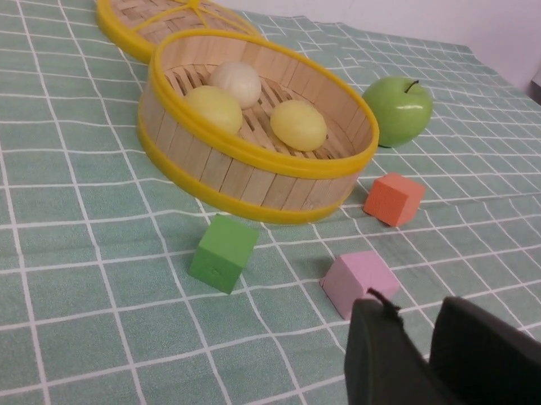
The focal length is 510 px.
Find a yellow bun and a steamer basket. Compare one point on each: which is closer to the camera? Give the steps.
Yellow bun: pixel (297, 122), depth ≈ 46.2 cm
Steamer basket: pixel (275, 184), depth ≈ 39.8 cm
Depths: 39.8 < 46.2
Answer: steamer basket
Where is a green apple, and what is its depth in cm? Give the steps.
Position in the image: (398, 99)
Edge pixels: (390, 76), (411, 140)
Apparent size = sqrt((411 - 390)^2 + (140 - 76)^2) = 67 px
True size ≈ 7.3 cm
Depth = focal length * true size / apparent size = 510 * 7.3 / 67 = 55.6 cm
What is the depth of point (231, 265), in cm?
33.2
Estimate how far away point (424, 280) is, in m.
0.435
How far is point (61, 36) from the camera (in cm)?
54.0
